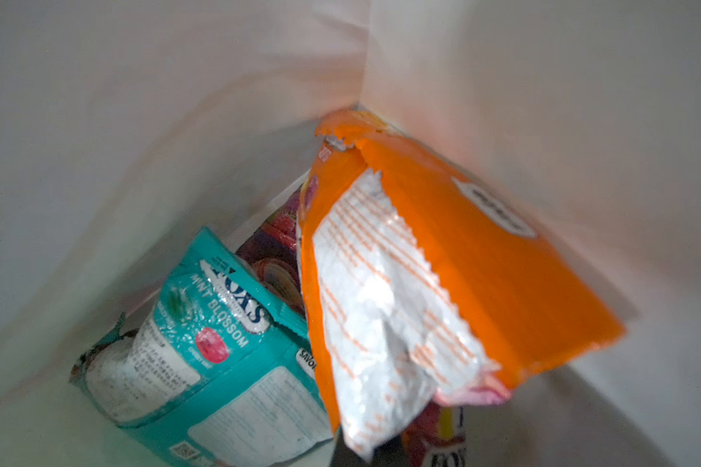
Suppose a leash fixed at the camera lets a toy go as far as the teal packet @ column 205, row 381 at most. Could the toy get to the orange-and-white packet @ column 422, row 331? Answer in JSON. -> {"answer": "yes"}
Slicing the image top to bottom at a point between the orange-and-white packet @ column 422, row 331 and the teal packet @ column 205, row 381, would the teal packet @ column 205, row 381 be in the left or right half? Answer in JSON. -> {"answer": "left"}
With equal real widths, which would appear narrower in the image: the orange-and-white packet @ column 422, row 331 or the teal packet @ column 205, row 381? Answer in JSON. -> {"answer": "the teal packet"}
In the camera's image, would moving the orange-and-white packet @ column 422, row 331 straight to the left head it toward the teal packet @ column 205, row 381? Answer in JSON. -> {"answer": "yes"}
